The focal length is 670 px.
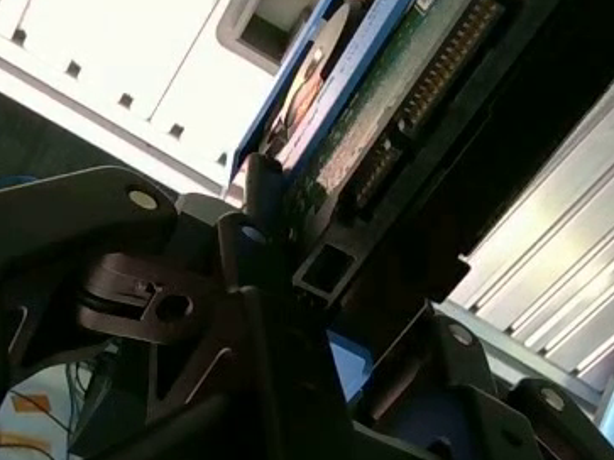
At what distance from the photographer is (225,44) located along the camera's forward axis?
1.440 feet

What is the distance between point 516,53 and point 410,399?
0.061m

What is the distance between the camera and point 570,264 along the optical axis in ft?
1.759

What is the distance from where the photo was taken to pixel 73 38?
1.455 ft

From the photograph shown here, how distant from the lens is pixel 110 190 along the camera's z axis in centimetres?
11.2

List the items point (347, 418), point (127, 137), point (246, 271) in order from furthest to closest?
point (127, 137)
point (246, 271)
point (347, 418)

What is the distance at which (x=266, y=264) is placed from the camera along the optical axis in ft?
0.382

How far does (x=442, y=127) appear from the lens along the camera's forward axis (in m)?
0.116

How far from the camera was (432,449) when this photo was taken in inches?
4.14

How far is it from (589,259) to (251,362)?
502 mm

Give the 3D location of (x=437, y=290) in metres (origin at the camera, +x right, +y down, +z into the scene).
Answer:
(0.025, 0.012, 0.131)

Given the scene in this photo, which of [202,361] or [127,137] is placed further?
[127,137]

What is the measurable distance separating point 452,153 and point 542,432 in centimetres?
5.1

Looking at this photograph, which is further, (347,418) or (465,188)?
(465,188)

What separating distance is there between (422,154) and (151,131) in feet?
1.262

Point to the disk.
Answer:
(401, 38)

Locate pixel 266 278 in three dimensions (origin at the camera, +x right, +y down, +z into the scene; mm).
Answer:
(-7, 8, 112)

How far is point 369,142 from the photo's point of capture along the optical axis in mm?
123
